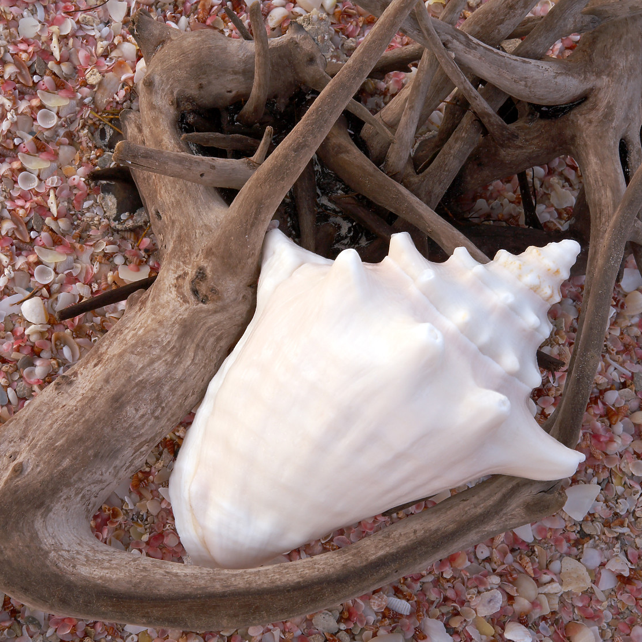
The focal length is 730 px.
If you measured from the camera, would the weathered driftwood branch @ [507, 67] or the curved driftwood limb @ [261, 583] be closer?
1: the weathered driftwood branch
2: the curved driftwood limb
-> 2
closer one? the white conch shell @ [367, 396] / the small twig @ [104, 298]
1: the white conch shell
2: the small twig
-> 1
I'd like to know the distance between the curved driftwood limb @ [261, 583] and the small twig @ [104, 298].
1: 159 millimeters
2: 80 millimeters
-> 1
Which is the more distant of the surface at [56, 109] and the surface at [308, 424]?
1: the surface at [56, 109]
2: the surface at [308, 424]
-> 1
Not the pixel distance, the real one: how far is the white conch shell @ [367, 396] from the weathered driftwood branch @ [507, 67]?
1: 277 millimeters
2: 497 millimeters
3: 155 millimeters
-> 3
